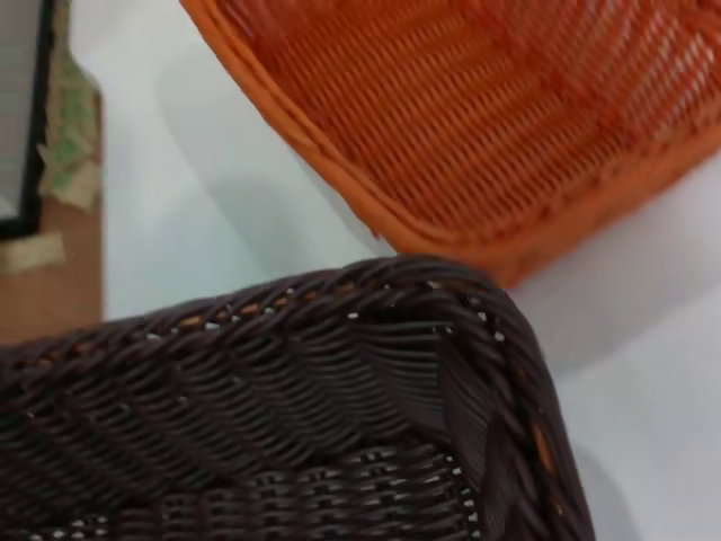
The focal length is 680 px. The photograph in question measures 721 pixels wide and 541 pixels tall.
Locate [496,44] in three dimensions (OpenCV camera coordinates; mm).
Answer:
(80, -142, 429)

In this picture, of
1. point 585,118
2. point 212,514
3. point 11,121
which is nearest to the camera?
point 212,514

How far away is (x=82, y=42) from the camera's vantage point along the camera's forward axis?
481 millimetres

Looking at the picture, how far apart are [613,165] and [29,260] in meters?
1.407

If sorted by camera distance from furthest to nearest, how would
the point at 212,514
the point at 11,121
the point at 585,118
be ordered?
the point at 11,121 > the point at 585,118 > the point at 212,514

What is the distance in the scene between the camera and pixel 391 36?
0.438 m

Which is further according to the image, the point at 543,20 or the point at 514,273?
the point at 543,20

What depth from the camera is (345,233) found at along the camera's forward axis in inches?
14.56

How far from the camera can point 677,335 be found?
31.9 cm

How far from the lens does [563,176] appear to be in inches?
14.62

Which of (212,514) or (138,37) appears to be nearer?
(212,514)

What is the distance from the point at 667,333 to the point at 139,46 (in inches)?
14.95

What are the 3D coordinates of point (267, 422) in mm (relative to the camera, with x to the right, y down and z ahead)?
(-39, 59, 268)

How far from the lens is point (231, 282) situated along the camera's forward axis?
0.363m

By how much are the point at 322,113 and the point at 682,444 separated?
0.262 m

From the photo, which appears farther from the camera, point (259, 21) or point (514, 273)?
point (259, 21)

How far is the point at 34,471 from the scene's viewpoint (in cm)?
26.1

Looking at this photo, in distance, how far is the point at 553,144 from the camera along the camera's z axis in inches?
15.08

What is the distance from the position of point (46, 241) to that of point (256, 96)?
1.303 metres

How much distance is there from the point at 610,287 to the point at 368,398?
143 millimetres

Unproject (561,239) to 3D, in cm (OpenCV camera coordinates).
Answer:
(8.0, -1.4, 28.4)

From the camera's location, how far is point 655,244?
346 mm

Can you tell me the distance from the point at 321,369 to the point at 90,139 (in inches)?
59.76
